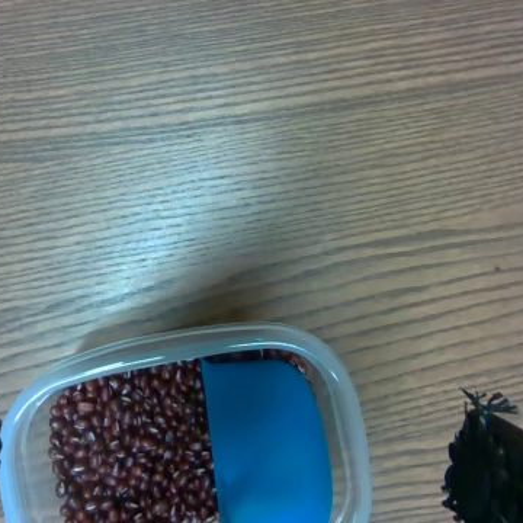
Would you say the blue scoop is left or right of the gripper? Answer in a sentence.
For the blue scoop, it's right.
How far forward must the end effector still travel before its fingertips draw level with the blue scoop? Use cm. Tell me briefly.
Around 7.2 cm to go.
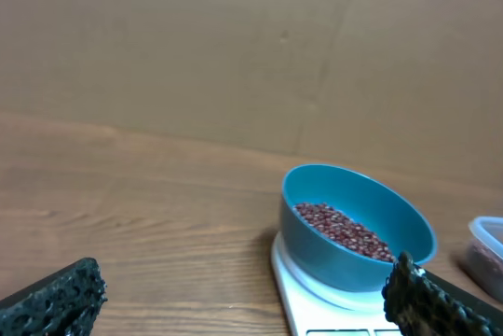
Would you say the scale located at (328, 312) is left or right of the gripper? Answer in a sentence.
For the scale, it's right.
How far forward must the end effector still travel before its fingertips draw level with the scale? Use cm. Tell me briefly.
Around 13.3 cm to go.
